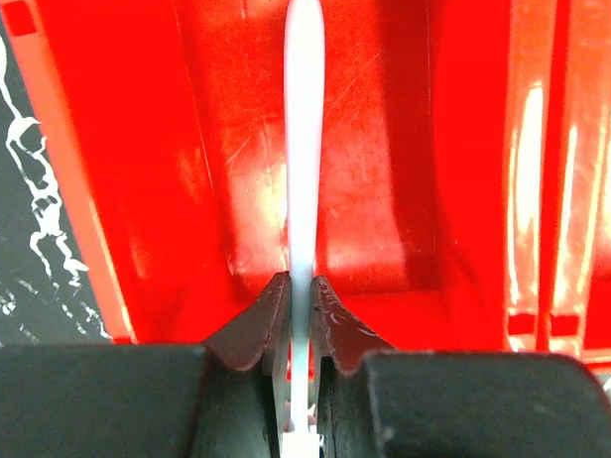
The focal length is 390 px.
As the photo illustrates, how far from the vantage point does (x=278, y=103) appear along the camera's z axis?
16.0cm

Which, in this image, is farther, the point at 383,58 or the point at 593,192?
the point at 383,58

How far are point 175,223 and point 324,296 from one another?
0.209 feet

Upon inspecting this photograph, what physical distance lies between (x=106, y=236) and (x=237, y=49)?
0.092 meters

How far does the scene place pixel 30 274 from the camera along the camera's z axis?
0.207m

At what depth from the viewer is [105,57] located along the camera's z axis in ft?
0.353

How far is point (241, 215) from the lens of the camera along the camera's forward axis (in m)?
0.177

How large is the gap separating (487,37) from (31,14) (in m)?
0.105

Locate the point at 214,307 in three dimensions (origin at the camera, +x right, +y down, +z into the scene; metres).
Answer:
(-0.040, 0.034, 0.168)

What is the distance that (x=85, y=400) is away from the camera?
3.1cm

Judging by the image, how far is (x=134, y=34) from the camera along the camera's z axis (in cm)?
12.0

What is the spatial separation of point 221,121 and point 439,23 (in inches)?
3.56

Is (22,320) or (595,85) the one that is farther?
(22,320)

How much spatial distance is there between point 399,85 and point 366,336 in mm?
108

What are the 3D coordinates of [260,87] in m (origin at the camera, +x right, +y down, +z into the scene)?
(-0.018, -0.058, 0.158)

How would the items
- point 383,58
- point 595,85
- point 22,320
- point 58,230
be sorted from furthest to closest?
point 22,320 → point 58,230 → point 383,58 → point 595,85

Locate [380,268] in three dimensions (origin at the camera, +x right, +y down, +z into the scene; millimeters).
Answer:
(35, 18, 179)

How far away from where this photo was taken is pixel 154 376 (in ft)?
0.123

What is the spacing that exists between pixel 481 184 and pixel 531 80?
31 mm

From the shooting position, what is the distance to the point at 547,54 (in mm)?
78

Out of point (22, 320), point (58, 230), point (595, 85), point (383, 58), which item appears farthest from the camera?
point (22, 320)

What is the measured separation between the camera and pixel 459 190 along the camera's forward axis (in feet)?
0.420

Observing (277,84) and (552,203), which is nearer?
(552,203)
